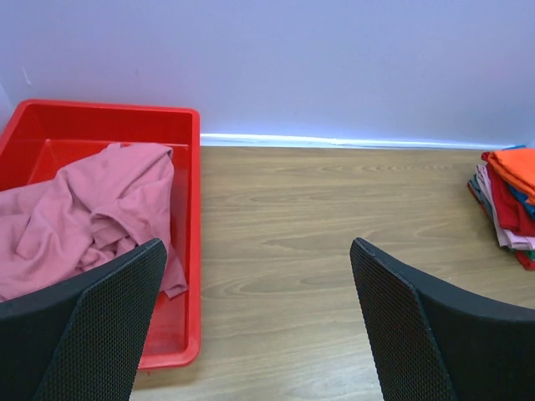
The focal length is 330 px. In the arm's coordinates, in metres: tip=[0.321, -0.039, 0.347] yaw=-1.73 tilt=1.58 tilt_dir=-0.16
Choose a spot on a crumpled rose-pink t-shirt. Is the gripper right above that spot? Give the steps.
Crumpled rose-pink t-shirt: pixel (92, 209)
Where the gripper would land: (217, 393)
Error right in the image ≈ -0.181 m
Error up in the image ≈ 0.181 m
Image right, in the arm's axes = (cos(yaw), sin(yaw)) = (cos(-1.73), sin(-1.73)) = (-0.159, -0.987)
Image up, in the arm's axes = (-sin(yaw), cos(yaw)) = (0.987, -0.159)
Move = error right · image right + error up · image up = -0.181 · (-0.159, -0.987) + 0.181 · (0.987, -0.159) = (0.207, 0.150) m
Target = tip + move = (0.321, -0.039) + (0.207, 0.150) = (0.528, 0.111) m
Length of the move = √(0.207² + 0.150²) = 0.256 m
Lined up (within 0.02 m)? 0.256 ≥ 0.02, so no
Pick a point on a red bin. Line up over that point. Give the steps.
Red bin: pixel (191, 209)
Where the gripper would land: (217, 393)
Error right in the image ≈ -0.064 m
Error up in the image ≈ 0.215 m
Image right, in the arm's axes = (cos(yaw), sin(yaw)) = (cos(-1.73), sin(-1.73)) = (-0.159, -0.987)
Image up, in the arm's axes = (-sin(yaw), cos(yaw)) = (0.987, -0.159)
Move = error right · image right + error up · image up = -0.064 · (-0.159, -0.987) + 0.215 · (0.987, -0.159) = (0.222, 0.029) m
Target = tip + move = (0.321, -0.039) + (0.222, 0.029) = (0.543, -0.010) m
Length of the move = √(0.222² + 0.029²) = 0.224 m
Lined up already (within 0.02 m)? 0.224 ≥ 0.02, so no
